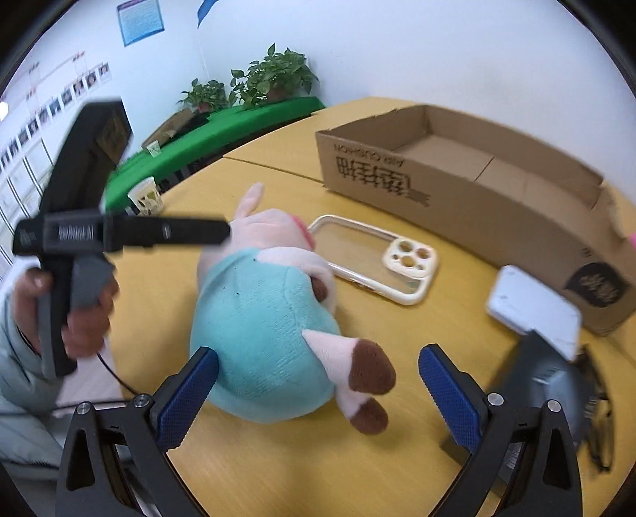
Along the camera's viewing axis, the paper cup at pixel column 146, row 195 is 0.392 m out.
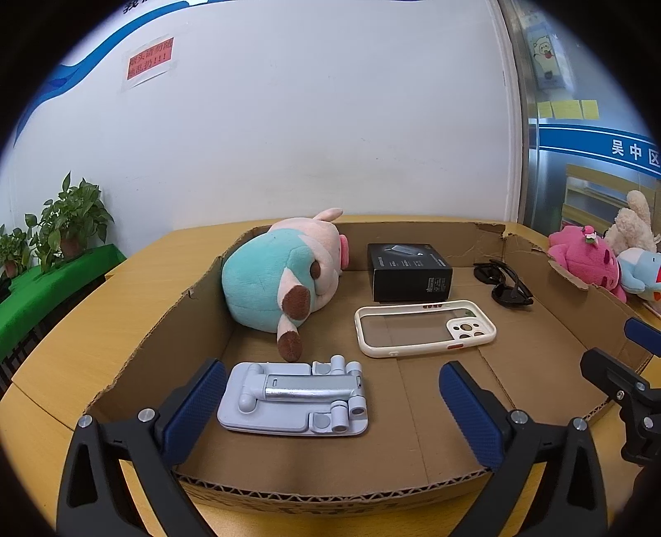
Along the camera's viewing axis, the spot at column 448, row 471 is 0.119 m out.
